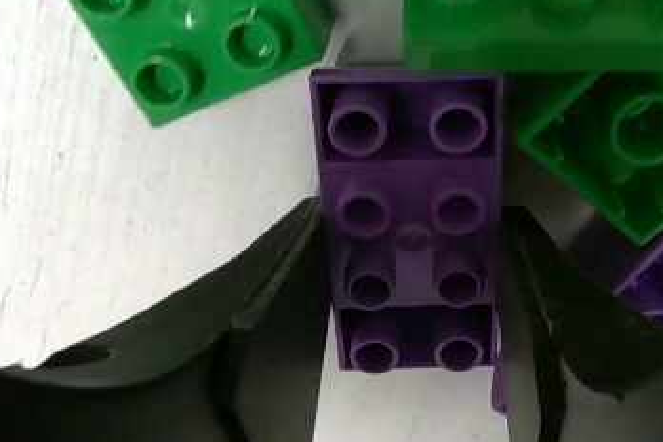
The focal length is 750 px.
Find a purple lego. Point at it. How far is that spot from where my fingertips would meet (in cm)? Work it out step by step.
Where the fingertips would meet: pixel (415, 221), depth ≈ 14.9 cm
Purple lego: pixel (408, 143), depth ≈ 13.0 cm
Forward = object depth - fingertip depth = 13.0 - 14.9 = -1.9 cm
Right of the fingertips ≈ -0.1 cm
Down from the fingertips ≈ -1.6 cm
Total distance = √(forward² + right² + down²) = √((-1.9)² + (-0.1)² + (-1.6)²) = 2.5 cm
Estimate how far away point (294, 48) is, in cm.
11.7
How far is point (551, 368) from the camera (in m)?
0.08
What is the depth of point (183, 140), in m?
0.14
